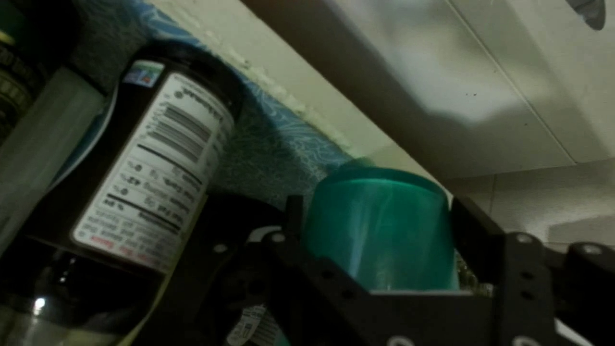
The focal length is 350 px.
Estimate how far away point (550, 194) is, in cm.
34.5
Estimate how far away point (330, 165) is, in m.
0.188
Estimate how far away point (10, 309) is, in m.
0.095
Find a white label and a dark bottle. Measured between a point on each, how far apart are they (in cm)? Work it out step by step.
White label: pixel (135, 221), depth ≈ 10.4 cm
Dark bottle: pixel (86, 260), depth ≈ 9.7 cm
Gap in the image plane ≈ 1.4 cm
Depth gap = 10.4 − 9.7 = 0.7 cm
Distance = √(gap in the image plane² + depth gap²) = √(1.4² + 0.7²) = 1.6 cm
